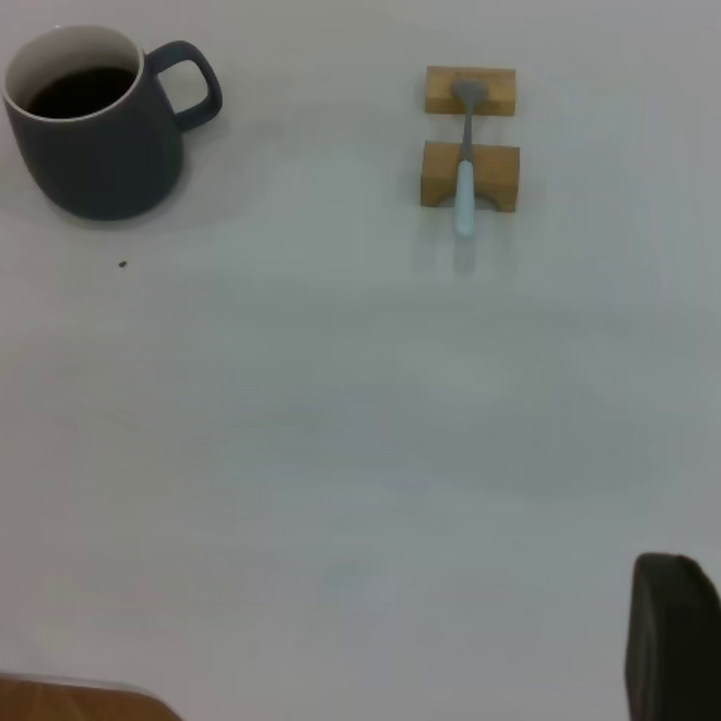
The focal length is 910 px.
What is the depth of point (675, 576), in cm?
11.5
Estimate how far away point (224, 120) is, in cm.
61.8
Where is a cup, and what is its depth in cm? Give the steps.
Location: (98, 144)
Opposite edges: (90, 220), (123, 35)
Span in pixels = √((123 - 90)² + (220 - 35)²) = 188 px
True span ≈ 11.2 cm
Distance = focal length · true span / span in pixels = 910 · 11.2 / 188 = 54.2 cm
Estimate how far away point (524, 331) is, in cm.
53.9
